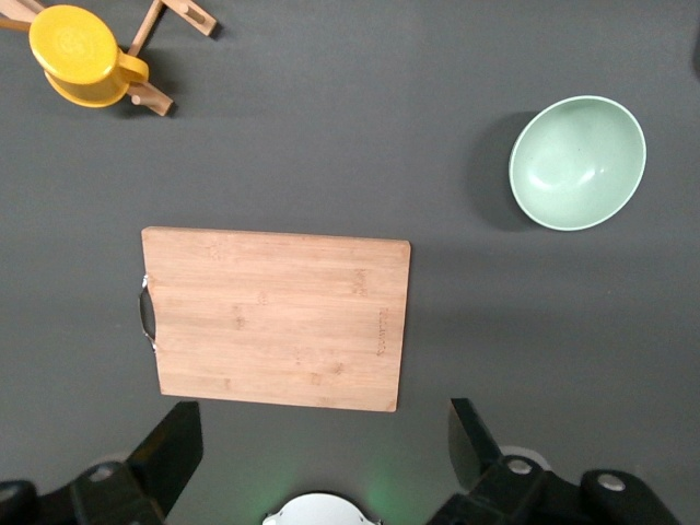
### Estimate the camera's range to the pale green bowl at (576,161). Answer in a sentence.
Along the camera's viewing axis, the pale green bowl at (576,161) is 47.0cm out.

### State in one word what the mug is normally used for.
Drinking

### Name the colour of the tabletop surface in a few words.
Dark grey

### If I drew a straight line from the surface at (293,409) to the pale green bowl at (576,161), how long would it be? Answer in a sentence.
The pale green bowl at (576,161) lies at a distance from the surface at (293,409) of about 48.1cm.

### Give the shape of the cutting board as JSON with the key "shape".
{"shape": "rectangle"}

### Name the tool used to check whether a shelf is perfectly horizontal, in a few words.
A spirit level

